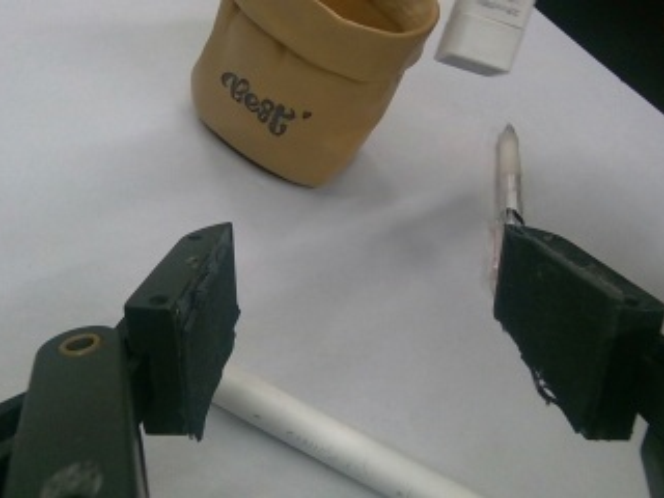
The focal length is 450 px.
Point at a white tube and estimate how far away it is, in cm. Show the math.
Position in the image: (250, 399)
Edges: (334, 467), (353, 430)
Size in the image = √((353 − 334)² + (467 − 430)²) = 42 px
True size ≈ 1.2 cm
Depth = focal length × true size ÷ size in the image = 450 × 1.2 ÷ 42 = 12.9 cm
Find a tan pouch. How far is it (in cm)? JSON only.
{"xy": [303, 61], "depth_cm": 15.4}
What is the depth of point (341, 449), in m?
0.132
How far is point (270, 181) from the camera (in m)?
0.198
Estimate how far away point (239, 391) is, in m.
0.132
